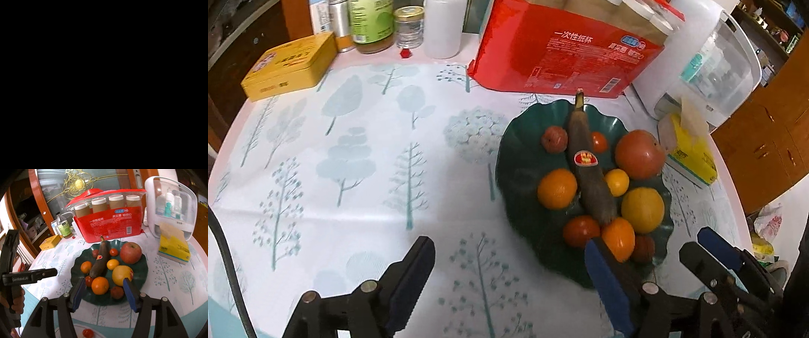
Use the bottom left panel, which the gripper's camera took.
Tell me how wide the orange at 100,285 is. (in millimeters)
45 millimeters
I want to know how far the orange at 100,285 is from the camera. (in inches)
7.0 inches
